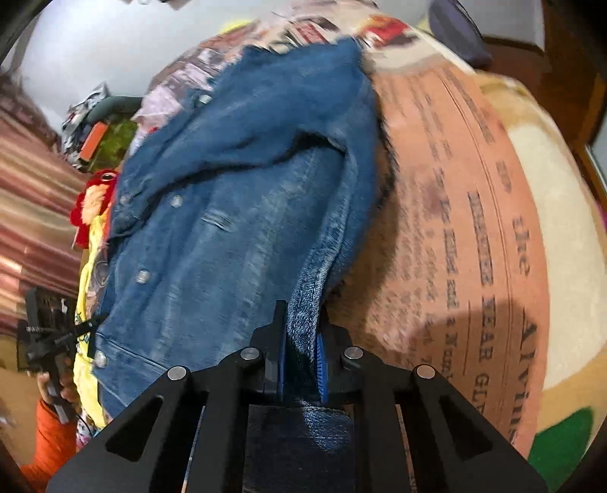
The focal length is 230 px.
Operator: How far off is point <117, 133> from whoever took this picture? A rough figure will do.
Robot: Approximately 1139 mm
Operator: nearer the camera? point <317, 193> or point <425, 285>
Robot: Point <425, 285>
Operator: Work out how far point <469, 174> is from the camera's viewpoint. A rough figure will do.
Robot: Approximately 128 mm
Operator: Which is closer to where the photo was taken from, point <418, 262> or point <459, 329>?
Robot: Point <459, 329>
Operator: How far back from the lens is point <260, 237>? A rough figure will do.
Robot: Approximately 153 mm
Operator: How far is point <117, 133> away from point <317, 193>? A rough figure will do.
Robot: Approximately 1808 mm
